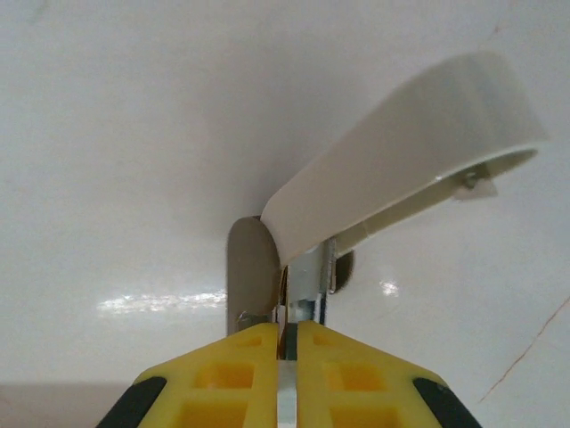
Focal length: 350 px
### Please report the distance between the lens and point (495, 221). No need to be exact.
12 cm

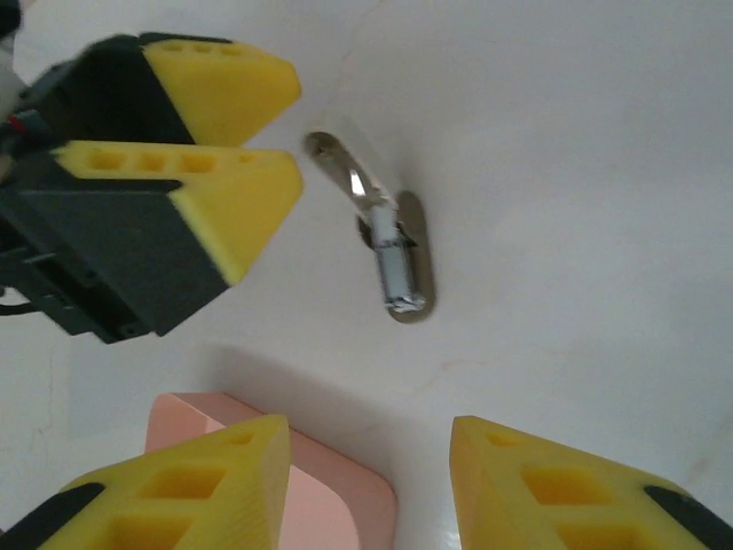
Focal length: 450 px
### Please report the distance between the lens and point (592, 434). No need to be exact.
18 cm

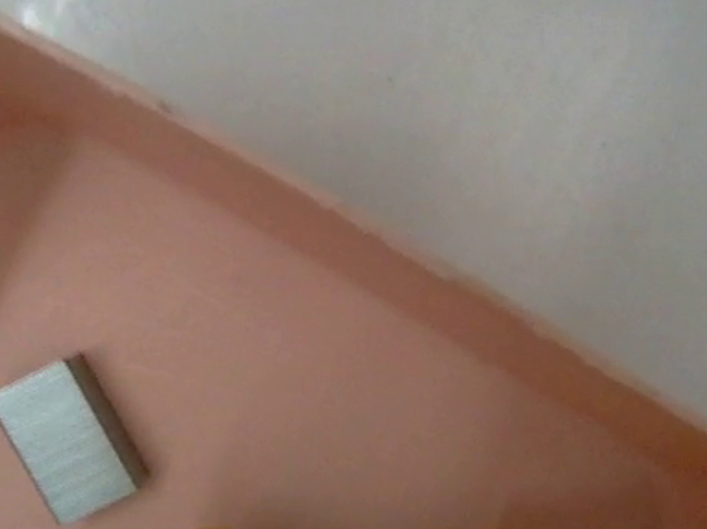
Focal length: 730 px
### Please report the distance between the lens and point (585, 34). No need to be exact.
10 cm

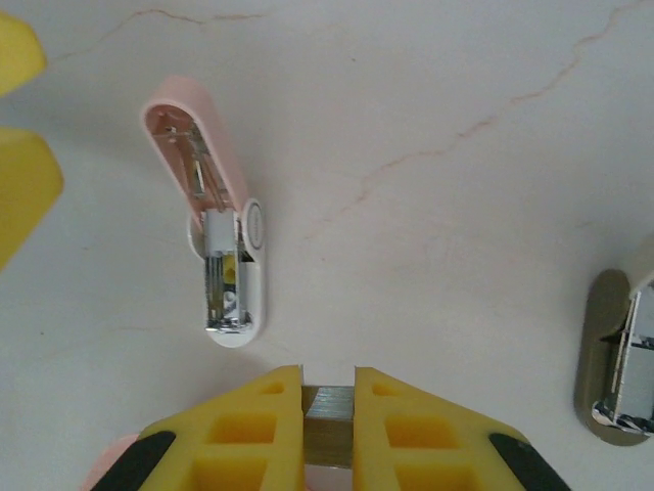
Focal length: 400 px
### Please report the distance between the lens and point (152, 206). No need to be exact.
20 cm

